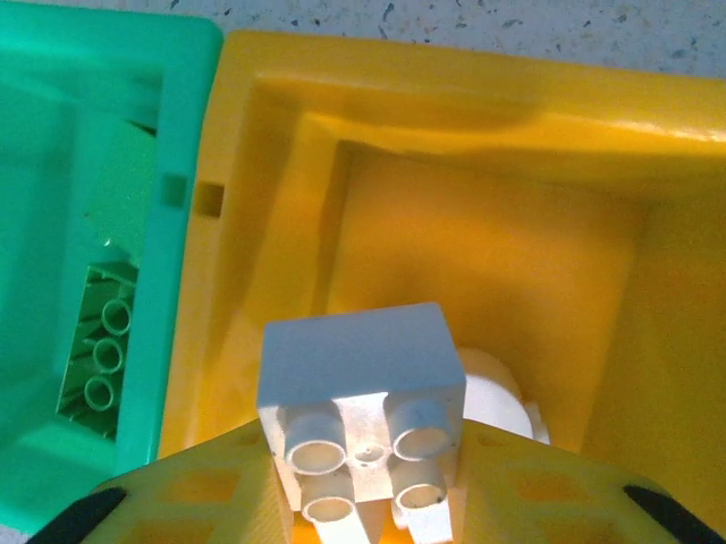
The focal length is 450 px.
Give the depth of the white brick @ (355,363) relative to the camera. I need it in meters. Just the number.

0.07

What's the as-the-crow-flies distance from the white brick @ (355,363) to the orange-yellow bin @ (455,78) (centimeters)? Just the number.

5

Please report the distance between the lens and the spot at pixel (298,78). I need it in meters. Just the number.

0.08

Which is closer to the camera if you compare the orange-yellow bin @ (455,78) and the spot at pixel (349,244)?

orange-yellow bin @ (455,78)

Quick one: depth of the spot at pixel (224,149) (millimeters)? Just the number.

88

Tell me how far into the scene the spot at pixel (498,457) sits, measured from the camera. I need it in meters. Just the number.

0.07

